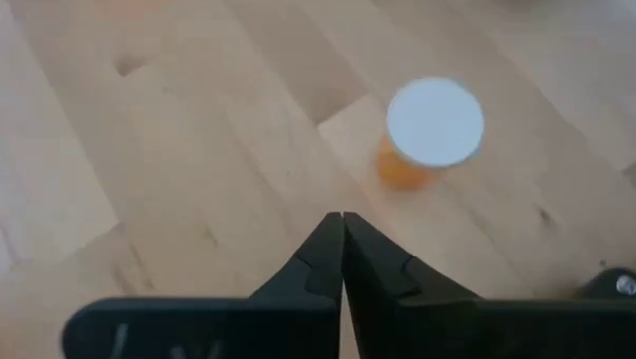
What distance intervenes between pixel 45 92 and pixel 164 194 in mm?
139

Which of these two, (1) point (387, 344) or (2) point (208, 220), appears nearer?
(1) point (387, 344)

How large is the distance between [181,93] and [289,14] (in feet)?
0.344

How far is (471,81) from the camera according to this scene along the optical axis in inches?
9.36

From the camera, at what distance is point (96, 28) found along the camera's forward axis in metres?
0.276

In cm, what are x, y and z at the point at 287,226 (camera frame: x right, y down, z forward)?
(-1.9, 3.0, 21.6)

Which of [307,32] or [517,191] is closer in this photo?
[517,191]

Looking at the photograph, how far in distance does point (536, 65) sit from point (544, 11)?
49 millimetres

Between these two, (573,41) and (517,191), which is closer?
(517,191)

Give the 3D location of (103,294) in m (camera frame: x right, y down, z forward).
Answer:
(-0.135, 0.072, 0.211)

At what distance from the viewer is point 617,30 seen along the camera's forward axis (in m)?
0.242

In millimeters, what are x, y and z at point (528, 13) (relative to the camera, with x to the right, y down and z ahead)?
(156, -123, 252)

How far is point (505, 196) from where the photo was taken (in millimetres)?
212

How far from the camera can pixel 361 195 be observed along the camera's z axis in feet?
0.718

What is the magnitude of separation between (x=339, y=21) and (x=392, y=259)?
0.765 ft

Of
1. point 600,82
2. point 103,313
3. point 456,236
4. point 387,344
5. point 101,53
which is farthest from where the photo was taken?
point 101,53

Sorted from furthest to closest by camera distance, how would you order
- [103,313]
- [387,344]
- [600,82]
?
1. [600,82]
2. [387,344]
3. [103,313]

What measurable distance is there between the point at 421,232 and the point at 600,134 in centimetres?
13.4

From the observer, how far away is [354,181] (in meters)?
0.222

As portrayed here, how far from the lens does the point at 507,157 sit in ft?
0.722

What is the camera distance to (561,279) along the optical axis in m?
0.196

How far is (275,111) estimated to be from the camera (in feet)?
0.792

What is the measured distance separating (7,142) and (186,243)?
16.7 centimetres
